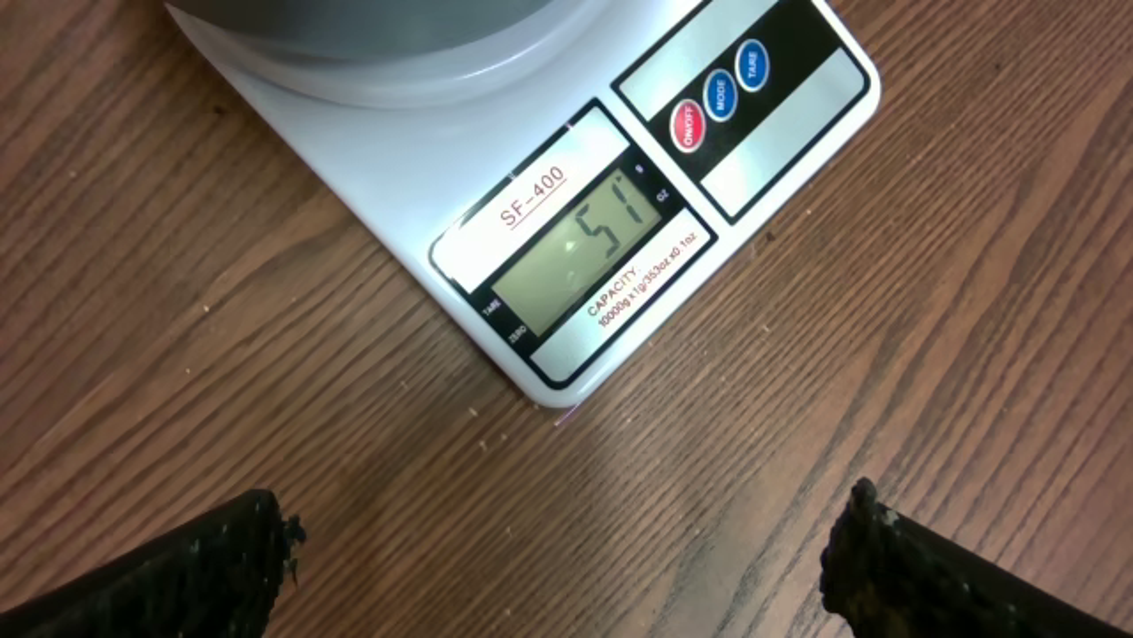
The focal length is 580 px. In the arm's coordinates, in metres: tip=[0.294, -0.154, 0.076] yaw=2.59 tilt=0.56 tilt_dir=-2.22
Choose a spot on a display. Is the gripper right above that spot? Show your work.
Display: at (604, 227)
Going straight down, the gripper lands at: (549, 455)
Offset right in the image ≈ 0.015 m
Offset up in the image ≈ 0.067 m
Image right, in the arm's axes = (cos(yaw), sin(yaw)) = (cos(2.59), sin(2.59)) = (-0.852, 0.524)
Image up, in the arm's axes = (-sin(yaw), cos(yaw)) = (-0.524, -0.852)
Move = offset right × image right + offset up × image up = 0.015 × (-0.852, 0.524) + 0.067 × (-0.524, -0.852) = (-0.048, -0.049) m
New position = tip + move = (0.294, -0.154) + (-0.048, -0.049) = (0.246, -0.203) m
Distance to move = √((-0.048)² + (-0.049)²) = 0.069 m
Lined up (within 0.02 m)? 0.069 ≥ 0.02, so no
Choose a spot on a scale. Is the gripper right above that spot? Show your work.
Scale: at (560, 158)
Going straight down, the gripper lands at: (549, 455)
Offset right in the image ≈ 0.002 m
Offset up in the image ≈ 0.087 m
Image right, in the arm's axes = (cos(yaw), sin(yaw)) = (cos(2.59), sin(2.59)) = (-0.852, 0.524)
Image up, in the arm's axes = (-sin(yaw), cos(yaw)) = (-0.524, -0.852)
Move = offset right × image right + offset up × image up = 0.002 × (-0.852, 0.524) + 0.087 × (-0.524, -0.852) = (-0.047, -0.073) m
New position = tip + move = (0.294, -0.154) + (-0.047, -0.073) = (0.247, -0.227) m
Distance to move = √((-0.047)² + (-0.073)²) = 0.087 m
Lined up (within 0.02 m)? 0.087 ≥ 0.02, so no
